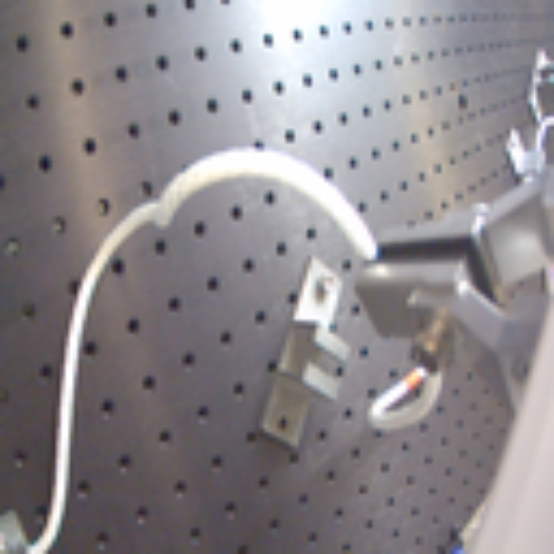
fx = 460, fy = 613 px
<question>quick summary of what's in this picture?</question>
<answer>A perforated metal surface with a small metal bracket on it, a white cable arching across, and grey hardware with a small white wire loop at the right.</answer>
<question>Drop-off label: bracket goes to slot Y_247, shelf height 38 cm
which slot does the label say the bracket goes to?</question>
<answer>The bracket goes to slot Y_247.</answer>
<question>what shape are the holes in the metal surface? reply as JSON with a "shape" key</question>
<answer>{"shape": "round"}</answer>
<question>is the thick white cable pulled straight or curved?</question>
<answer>It's curved, arching up and over before running down the left side.</answer>
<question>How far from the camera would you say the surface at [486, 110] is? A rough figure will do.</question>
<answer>16 inches</answer>
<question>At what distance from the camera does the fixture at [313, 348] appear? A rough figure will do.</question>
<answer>10 inches</answer>
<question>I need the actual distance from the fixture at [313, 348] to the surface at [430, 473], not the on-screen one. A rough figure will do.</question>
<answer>7 inches</answer>
